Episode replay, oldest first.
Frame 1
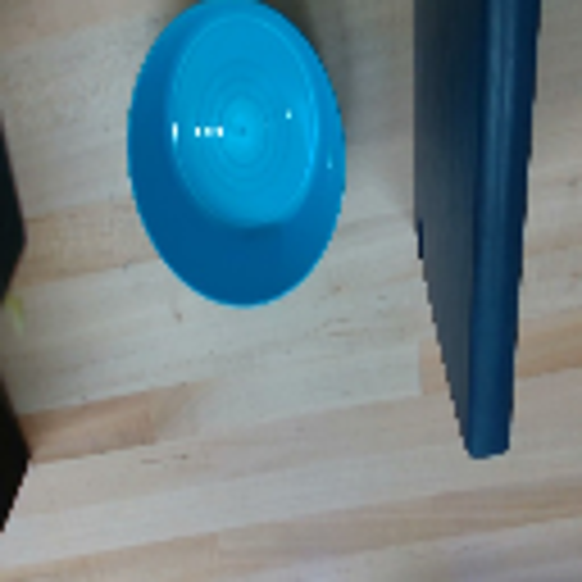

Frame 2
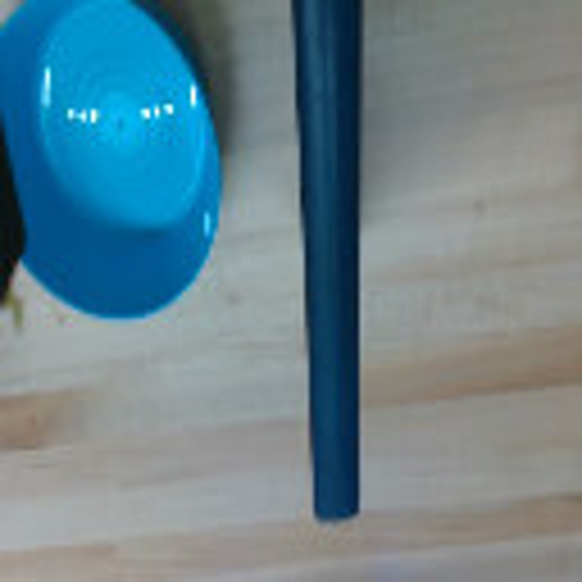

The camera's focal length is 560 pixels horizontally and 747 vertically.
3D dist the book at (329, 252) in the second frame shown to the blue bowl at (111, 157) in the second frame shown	7.3 inches
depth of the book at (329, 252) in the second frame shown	6.9 inches
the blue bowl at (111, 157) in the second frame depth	12.4 inches
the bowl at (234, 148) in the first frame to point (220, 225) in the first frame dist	1.5 inches
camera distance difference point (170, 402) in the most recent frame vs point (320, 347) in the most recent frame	7.5 inches
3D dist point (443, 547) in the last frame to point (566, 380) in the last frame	5.4 inches
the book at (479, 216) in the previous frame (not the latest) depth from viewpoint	7.9 inches
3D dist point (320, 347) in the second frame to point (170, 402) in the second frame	8.5 inches
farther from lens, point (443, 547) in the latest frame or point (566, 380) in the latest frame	Point (443, 547) in the latest frame
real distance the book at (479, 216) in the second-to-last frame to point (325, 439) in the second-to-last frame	9.7 inches
